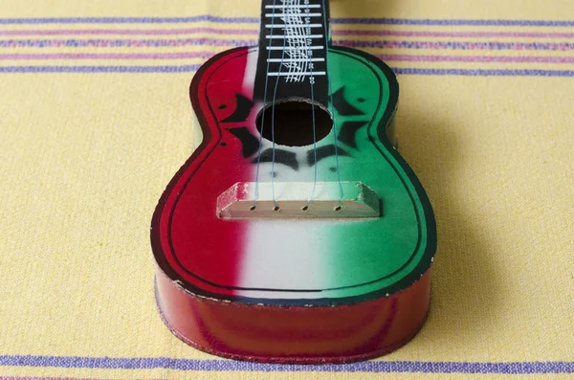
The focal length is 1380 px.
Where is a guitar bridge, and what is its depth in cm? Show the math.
Position in the image: (298, 201)
Edges: (217, 201), (380, 199)
Apparent size = sqrt((380 - 217)**2 + (201 - 199)**2) = 163 px
Physical size ~ 8.0 cm
Distance = focal length * physical size / apparent size = 1380 * 8.0 / 163 = 67.7 cm
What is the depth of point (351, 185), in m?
0.69
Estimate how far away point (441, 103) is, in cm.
83.5
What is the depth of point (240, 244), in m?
0.67
